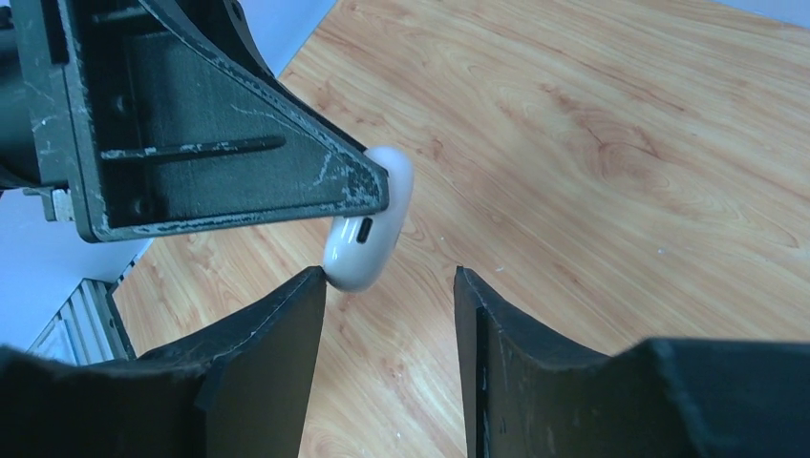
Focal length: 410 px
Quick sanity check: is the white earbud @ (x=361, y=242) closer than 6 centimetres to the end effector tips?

Yes.

